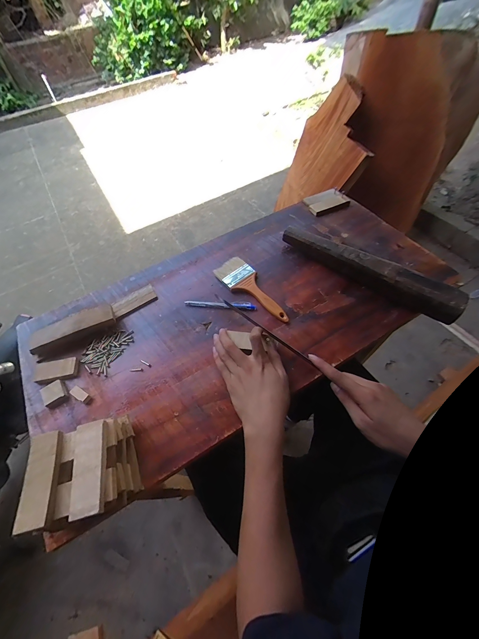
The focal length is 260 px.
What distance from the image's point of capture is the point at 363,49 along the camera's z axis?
1623mm

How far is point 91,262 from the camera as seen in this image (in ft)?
6.549

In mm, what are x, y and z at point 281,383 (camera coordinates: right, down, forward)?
(63, 96, 396)

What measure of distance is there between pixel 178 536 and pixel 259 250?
1156 mm

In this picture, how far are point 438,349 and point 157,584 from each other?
188.7 cm

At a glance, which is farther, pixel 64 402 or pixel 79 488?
pixel 64 402

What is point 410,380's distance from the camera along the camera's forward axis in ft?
4.830

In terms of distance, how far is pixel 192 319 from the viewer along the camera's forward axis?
0.505 m

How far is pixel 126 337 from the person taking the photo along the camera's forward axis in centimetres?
49.0

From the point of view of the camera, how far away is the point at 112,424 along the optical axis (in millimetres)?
345

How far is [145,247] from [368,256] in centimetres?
189.0

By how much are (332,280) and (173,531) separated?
1.160 metres

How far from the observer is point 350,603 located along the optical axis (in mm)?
301

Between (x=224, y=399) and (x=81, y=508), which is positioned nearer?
(x=81, y=508)

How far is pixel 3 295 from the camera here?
1.873 m

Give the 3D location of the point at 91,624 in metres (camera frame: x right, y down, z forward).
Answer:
(-0.525, 1.081, 0.937)

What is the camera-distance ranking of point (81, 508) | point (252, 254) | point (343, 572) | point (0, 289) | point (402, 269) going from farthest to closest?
1. point (0, 289)
2. point (252, 254)
3. point (402, 269)
4. point (343, 572)
5. point (81, 508)

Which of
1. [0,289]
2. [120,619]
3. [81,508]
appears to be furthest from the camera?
[0,289]

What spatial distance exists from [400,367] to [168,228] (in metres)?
1.918

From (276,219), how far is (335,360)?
1.302 ft

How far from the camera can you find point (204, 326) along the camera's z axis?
49.6 cm

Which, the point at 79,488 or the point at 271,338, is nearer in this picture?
the point at 79,488

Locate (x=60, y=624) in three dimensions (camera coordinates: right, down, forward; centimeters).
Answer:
(-64.3, 109.4, 94.7)
